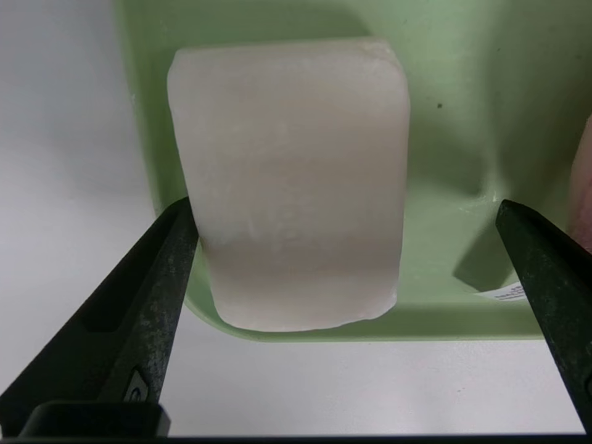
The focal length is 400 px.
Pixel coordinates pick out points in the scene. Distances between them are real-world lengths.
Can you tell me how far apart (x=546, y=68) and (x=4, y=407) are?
0.503 ft

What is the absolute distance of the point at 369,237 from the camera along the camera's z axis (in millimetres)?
113

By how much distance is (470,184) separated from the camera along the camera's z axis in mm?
135

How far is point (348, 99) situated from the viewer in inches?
3.80

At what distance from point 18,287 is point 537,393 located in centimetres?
23.8

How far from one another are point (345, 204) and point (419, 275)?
0.203 ft

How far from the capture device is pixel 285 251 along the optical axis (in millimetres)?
116

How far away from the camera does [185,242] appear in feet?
0.38

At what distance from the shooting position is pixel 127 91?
0.13m

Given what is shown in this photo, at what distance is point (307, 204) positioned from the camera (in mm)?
109

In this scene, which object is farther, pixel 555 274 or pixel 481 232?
pixel 481 232

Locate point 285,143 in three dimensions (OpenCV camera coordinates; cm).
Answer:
(-0.2, -2.0, 10.2)

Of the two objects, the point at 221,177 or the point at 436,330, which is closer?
the point at 221,177

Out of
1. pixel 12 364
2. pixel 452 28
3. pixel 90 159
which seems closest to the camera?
pixel 452 28

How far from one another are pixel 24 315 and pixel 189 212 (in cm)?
10.4

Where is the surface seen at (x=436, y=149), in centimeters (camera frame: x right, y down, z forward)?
(4.7, -2.4, 13.0)

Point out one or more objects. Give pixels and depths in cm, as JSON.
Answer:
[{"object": "white block", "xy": [288, 178], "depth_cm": 10.6}]

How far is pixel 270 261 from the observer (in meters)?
0.12
